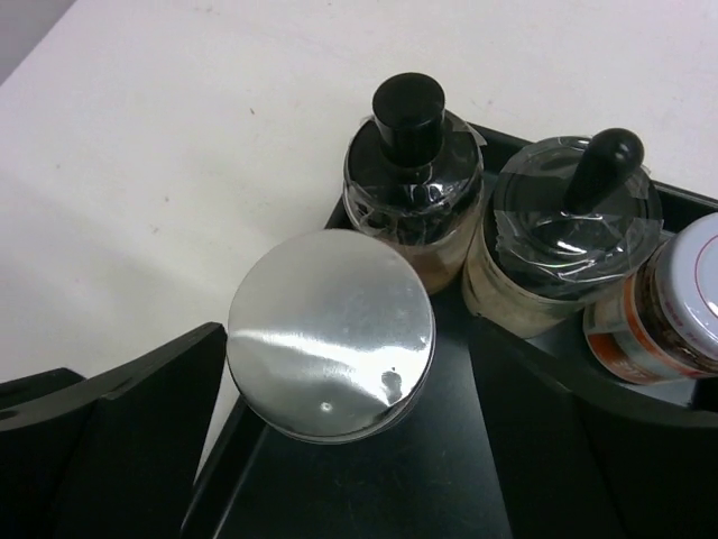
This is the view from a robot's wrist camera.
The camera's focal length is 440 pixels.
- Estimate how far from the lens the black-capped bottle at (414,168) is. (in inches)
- About 6.6 in.
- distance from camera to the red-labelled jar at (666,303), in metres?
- About 0.170 m.
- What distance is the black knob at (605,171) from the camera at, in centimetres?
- About 13.4 cm.
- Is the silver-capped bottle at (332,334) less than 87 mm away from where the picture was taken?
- No.
